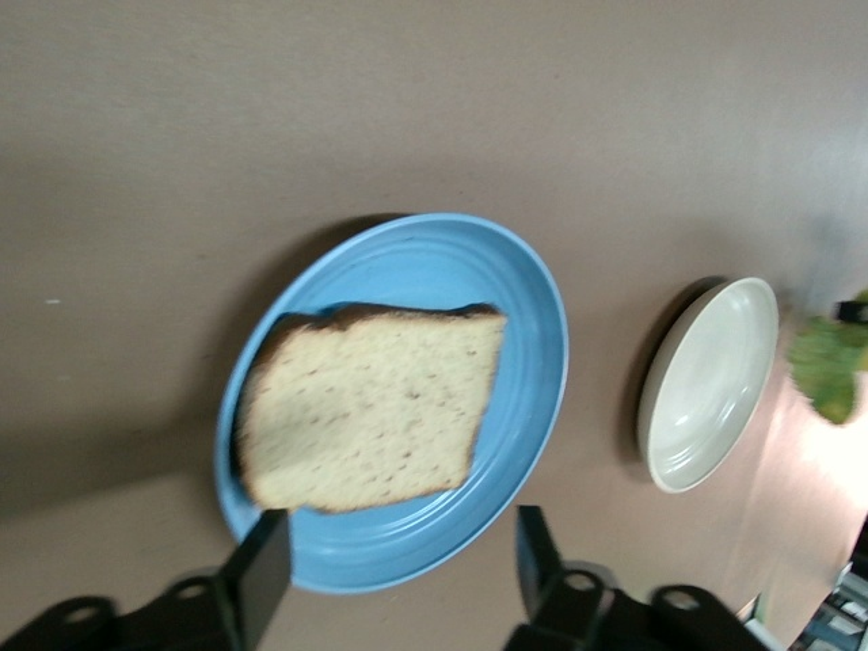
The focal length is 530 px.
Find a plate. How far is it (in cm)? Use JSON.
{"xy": [707, 379], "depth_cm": 48.9}
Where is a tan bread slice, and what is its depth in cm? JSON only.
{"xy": [366, 399], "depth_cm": 23.7}
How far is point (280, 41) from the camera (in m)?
0.198
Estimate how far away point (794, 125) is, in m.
0.455
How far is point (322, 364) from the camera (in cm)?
21.9
